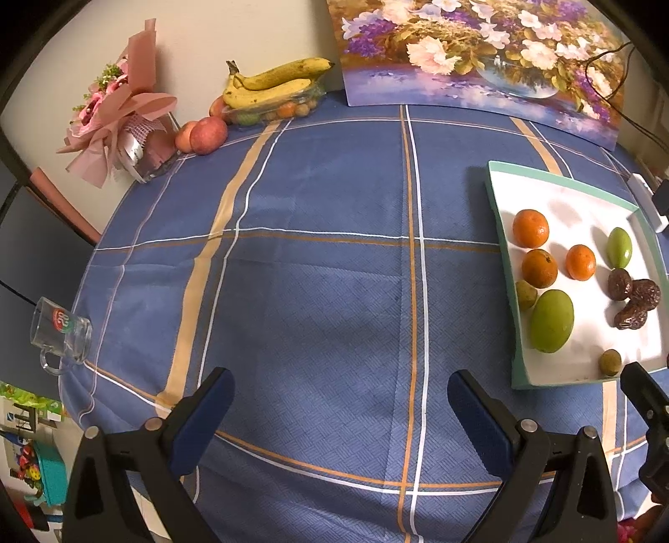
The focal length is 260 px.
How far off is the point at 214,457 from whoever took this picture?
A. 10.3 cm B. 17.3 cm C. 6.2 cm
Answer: B.
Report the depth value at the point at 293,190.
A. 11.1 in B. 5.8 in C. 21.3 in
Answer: A.
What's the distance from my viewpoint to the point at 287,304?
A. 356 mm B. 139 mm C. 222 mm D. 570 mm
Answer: C.
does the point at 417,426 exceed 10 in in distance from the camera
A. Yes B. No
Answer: B.
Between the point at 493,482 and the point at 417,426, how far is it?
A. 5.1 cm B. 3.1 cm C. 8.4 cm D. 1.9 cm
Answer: C.
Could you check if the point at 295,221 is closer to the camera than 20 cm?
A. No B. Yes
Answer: A.
